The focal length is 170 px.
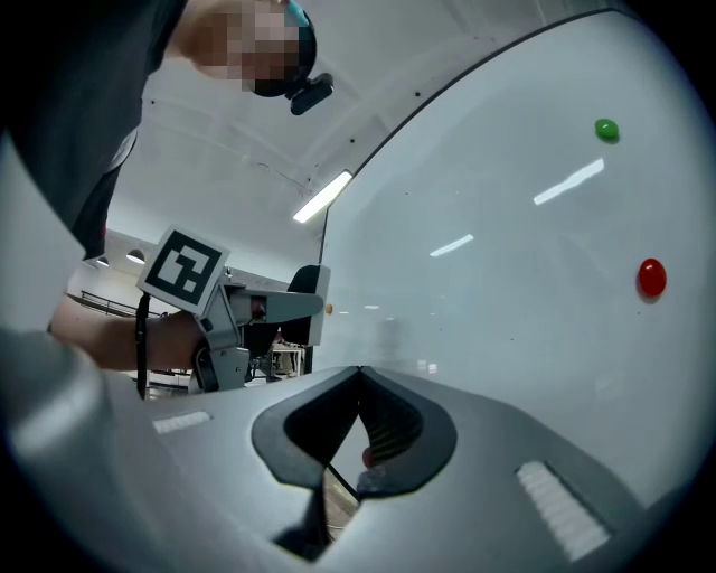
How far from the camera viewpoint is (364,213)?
0.413 metres

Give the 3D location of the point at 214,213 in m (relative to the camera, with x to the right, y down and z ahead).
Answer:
(-2.854, -1.338, 2.566)

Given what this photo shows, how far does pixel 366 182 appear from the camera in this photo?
0.444m

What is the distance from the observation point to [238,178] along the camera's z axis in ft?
7.969

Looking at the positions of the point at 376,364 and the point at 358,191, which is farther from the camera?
the point at 358,191

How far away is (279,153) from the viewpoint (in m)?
2.106

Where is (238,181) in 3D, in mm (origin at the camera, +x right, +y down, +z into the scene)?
(-2270, -1868, 2493)

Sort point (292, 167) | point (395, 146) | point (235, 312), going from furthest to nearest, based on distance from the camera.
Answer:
point (292, 167) > point (395, 146) > point (235, 312)

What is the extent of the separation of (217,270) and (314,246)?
4247mm

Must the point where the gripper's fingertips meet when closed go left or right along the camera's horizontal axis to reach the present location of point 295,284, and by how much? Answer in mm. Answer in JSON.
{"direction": "left", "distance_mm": 83}

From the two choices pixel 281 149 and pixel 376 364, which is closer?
pixel 376 364

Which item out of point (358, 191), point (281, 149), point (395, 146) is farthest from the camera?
point (281, 149)

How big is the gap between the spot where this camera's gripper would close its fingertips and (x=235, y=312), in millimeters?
115

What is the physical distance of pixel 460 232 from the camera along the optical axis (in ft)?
0.637

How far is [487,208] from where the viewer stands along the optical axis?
0.547 ft

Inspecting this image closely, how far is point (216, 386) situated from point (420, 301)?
256 mm

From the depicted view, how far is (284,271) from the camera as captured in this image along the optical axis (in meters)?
3.739

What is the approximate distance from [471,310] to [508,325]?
0.042 metres

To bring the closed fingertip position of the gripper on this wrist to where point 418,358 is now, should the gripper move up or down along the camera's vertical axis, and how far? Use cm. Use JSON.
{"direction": "down", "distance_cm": 4.9}

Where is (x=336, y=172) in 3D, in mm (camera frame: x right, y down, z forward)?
(-393, -1794, 2498)

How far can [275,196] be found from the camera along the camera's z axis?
9.527ft

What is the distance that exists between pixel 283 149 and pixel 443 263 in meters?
2.983

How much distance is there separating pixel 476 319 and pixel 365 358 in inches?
8.10

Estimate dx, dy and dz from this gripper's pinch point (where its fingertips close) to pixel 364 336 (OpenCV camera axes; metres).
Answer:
(0.015, 0.051, 0.205)

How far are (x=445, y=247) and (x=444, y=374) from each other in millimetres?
159

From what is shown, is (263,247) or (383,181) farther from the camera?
(263,247)

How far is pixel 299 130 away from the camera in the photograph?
5.888 ft
